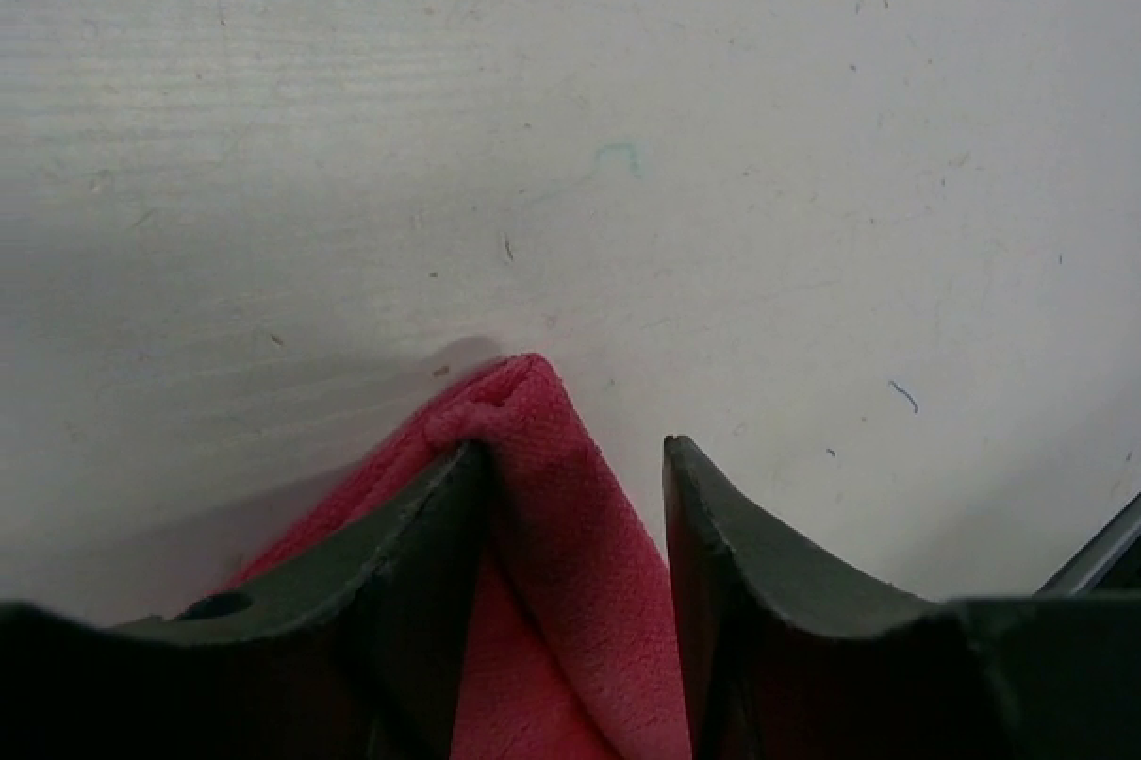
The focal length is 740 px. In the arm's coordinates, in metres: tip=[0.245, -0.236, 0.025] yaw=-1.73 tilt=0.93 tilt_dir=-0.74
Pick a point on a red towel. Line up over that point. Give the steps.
Red towel: pixel (572, 685)
Going straight down, the gripper lands at: (575, 446)
Offset right in the image: about 0.004 m
Offset up in the image: about -0.056 m
Image right, in the arm's axes = (cos(yaw), sin(yaw)) = (cos(-1.73), sin(-1.73)) = (-0.159, -0.987)
Image up, in the arm's axes = (-sin(yaw), cos(yaw)) = (0.987, -0.159)
Move = offset right * image right + offset up * image up = 0.004 * (-0.159, -0.987) + (-0.056) * (0.987, -0.159) = (-0.056, 0.005) m
Target = tip + move = (0.245, -0.236) + (-0.056, 0.005) = (0.189, -0.231) m
Length of the move = sqrt((-0.056)^2 + 0.005^2) = 0.056 m
Lined up to begin with (within 0.02 m)? 0.056 >= 0.02, so no
